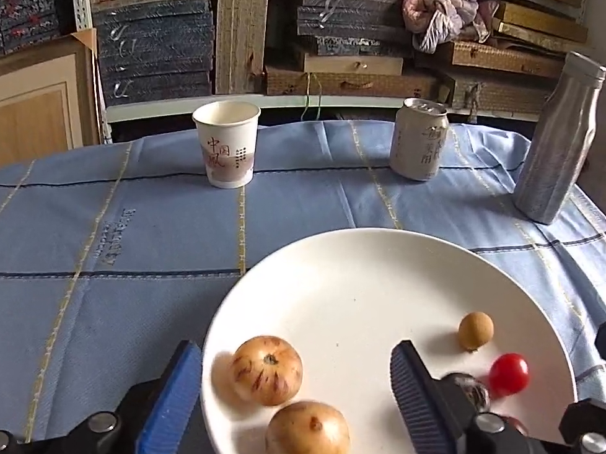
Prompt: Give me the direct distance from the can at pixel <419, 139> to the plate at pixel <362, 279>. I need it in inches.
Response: About 8.0 in.

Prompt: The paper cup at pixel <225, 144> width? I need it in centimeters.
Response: About 6.0 cm.

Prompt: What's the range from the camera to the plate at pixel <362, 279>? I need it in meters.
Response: About 0.307 m.

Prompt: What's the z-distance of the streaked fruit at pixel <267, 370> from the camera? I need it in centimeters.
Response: About 20.8 cm.

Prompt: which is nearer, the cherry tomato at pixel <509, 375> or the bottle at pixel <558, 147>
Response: The cherry tomato.

